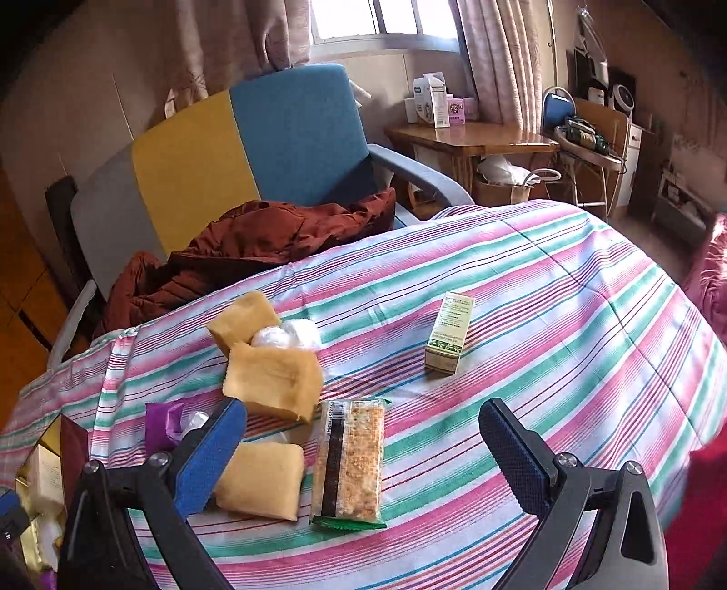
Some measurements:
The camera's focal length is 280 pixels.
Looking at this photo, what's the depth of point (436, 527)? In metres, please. 0.152
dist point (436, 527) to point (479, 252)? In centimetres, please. 32.5
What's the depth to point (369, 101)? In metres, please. 0.929
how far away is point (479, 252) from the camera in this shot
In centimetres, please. 34.7
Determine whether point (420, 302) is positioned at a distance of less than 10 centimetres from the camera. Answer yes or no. No
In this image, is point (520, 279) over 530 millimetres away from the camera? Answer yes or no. No
